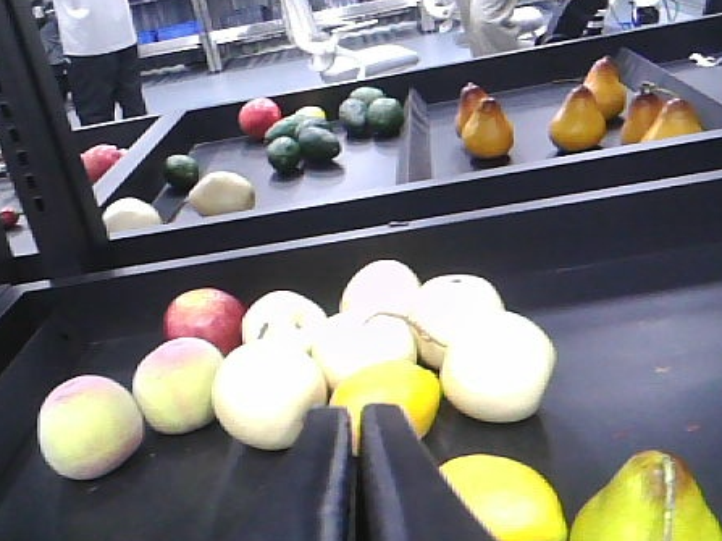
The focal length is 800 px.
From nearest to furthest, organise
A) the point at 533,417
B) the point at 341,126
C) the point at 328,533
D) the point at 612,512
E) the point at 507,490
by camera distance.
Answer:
the point at 328,533 → the point at 612,512 → the point at 507,490 → the point at 533,417 → the point at 341,126

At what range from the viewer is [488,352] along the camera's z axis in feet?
1.864

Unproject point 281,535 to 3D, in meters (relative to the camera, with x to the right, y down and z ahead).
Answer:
(-0.008, 0.027, 0.081)

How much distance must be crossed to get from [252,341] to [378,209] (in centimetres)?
29.6

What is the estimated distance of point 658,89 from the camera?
1.039 metres

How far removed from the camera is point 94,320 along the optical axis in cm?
84.6

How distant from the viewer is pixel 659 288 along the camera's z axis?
744 millimetres

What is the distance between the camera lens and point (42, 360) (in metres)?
0.802

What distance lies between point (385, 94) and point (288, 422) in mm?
1066

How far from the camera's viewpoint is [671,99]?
3.351ft

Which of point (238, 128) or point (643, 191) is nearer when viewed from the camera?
point (643, 191)

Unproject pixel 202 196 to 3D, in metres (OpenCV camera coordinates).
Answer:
(-0.214, -0.100, 1.076)

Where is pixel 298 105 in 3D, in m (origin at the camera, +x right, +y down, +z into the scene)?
(-0.124, -0.322, 1.559)

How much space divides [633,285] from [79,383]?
0.500m

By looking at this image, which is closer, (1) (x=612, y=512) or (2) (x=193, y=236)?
(1) (x=612, y=512)

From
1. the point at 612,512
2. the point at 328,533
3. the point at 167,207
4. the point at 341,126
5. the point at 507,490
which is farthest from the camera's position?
the point at 341,126

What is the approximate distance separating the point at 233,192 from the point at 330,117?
1.774 feet

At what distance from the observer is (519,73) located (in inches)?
60.54

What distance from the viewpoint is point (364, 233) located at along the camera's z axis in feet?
2.667

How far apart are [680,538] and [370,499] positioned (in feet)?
1.130

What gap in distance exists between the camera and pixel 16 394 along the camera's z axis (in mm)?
745

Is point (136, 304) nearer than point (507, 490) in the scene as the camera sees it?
No

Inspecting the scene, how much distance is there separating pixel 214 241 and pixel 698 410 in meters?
0.550
